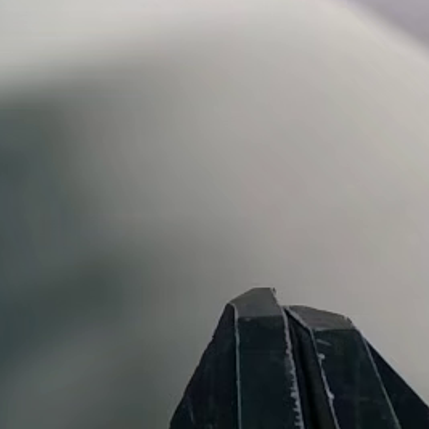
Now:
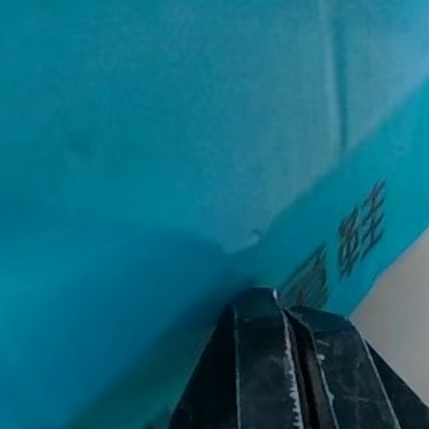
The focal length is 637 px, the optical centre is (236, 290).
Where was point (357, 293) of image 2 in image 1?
hidden
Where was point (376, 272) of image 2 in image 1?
hidden
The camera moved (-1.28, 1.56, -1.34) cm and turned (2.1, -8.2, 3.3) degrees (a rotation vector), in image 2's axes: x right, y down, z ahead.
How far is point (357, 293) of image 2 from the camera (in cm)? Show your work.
In image 1: hidden, so can't triangulate
Depth by eye ≈ 14.1 cm
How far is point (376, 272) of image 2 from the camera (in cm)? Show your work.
In image 1: hidden, so can't triangulate
Depth by eye ≈ 14.4 cm
